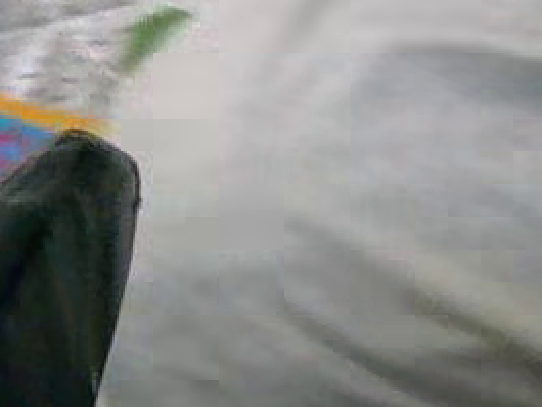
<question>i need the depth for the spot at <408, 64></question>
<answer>roughly 272 mm</answer>
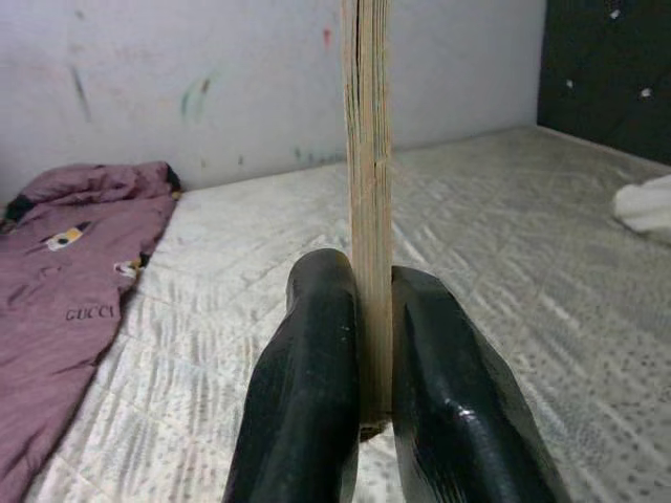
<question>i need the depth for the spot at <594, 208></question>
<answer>roughly 921 mm</answer>
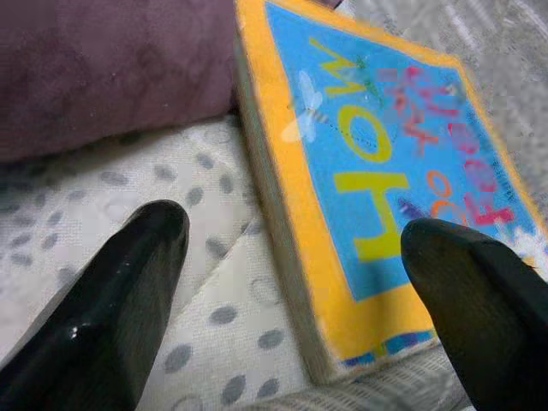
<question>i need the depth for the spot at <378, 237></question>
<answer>roughly 129 mm</answer>
